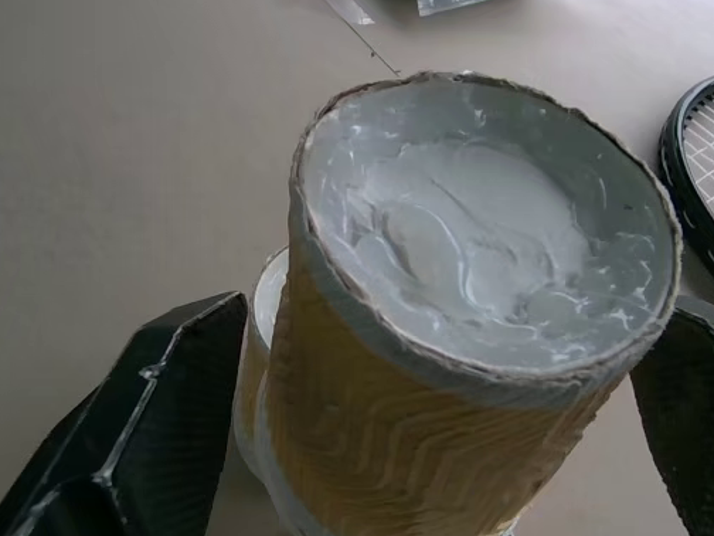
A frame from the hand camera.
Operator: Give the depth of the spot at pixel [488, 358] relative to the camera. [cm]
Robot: 6.0 centimetres.
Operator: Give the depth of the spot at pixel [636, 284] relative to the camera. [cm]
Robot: 6.3 centimetres.
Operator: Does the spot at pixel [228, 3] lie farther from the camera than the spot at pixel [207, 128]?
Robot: Yes.
